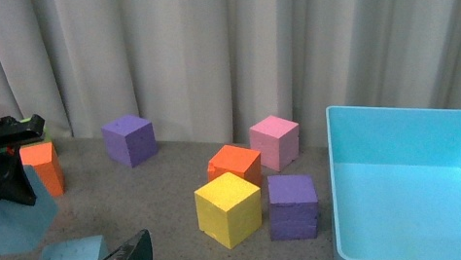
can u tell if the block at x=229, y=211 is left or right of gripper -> left
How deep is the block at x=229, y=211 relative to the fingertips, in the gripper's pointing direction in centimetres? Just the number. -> 28.2
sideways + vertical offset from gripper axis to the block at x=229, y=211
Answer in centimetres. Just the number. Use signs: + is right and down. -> -5.9, 21.6
